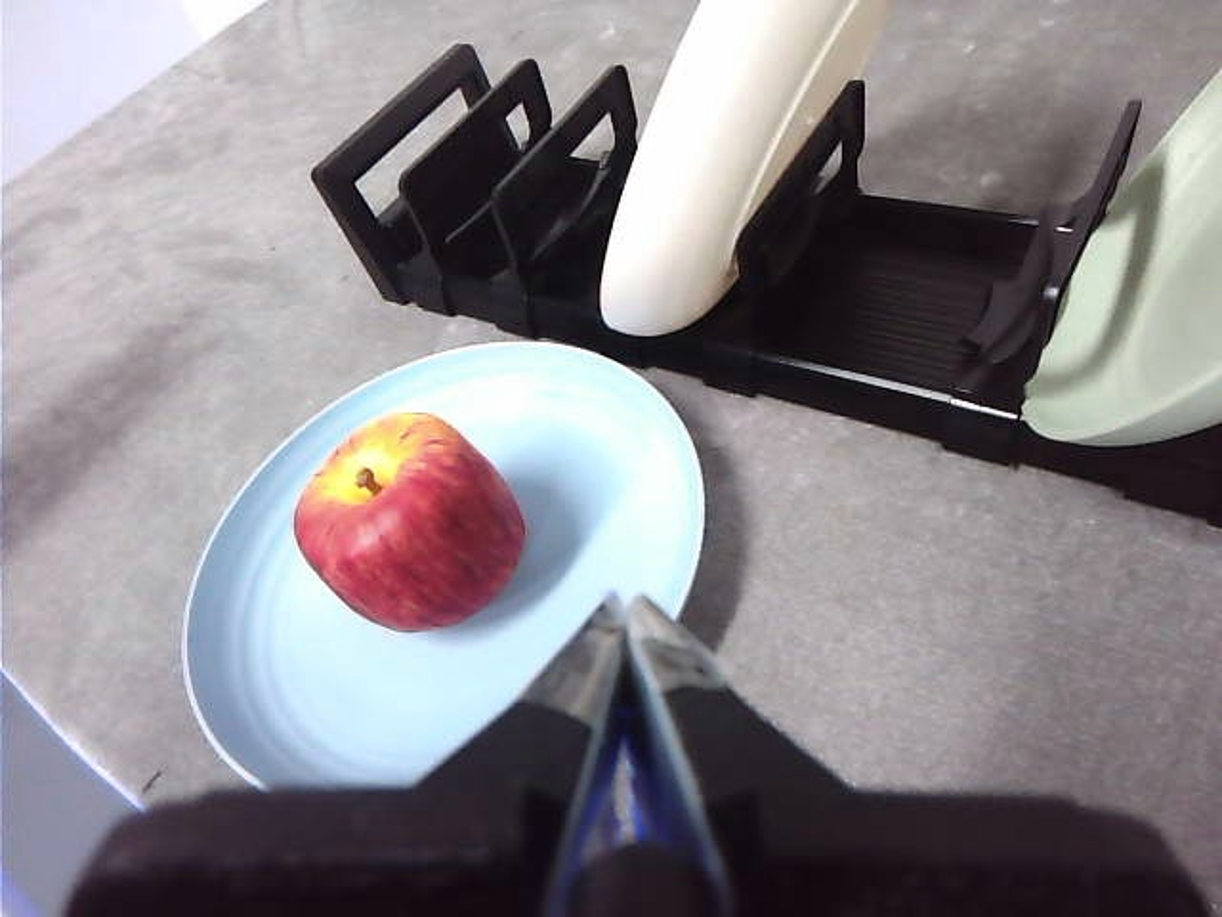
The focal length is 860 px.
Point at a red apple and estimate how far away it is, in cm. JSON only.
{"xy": [411, 522], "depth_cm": 25.7}
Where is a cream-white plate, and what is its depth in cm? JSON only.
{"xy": [736, 144], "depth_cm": 24.3}
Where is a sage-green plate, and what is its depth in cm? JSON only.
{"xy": [1146, 316], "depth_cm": 30.3}
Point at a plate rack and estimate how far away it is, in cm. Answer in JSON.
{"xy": [879, 308], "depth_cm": 36.2}
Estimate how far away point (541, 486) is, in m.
0.34
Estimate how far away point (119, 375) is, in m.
0.48
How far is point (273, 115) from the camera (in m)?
0.65
